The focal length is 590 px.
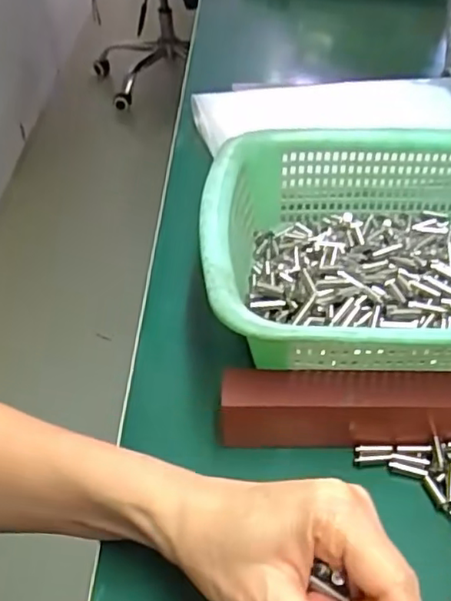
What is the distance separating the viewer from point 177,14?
2601 millimetres

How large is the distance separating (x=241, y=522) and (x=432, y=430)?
0.516ft

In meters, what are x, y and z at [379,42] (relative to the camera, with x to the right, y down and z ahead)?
(0.250, -0.392, 1.019)

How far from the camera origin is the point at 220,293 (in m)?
0.308

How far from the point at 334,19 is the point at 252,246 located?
71.1 centimetres

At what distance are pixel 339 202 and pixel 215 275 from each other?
0.191 meters

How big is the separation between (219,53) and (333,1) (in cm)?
21.4

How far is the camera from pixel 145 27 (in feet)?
8.690

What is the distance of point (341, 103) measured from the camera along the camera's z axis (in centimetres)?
62.9

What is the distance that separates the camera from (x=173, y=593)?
0.264m

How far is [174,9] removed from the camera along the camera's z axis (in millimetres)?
2577

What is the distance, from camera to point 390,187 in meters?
0.468

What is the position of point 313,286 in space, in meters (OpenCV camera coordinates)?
(0.054, -0.005, 0.365)

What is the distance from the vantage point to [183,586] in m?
0.266

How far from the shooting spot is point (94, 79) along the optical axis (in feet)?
9.161

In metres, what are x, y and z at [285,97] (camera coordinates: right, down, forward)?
(0.062, -0.186, 0.621)
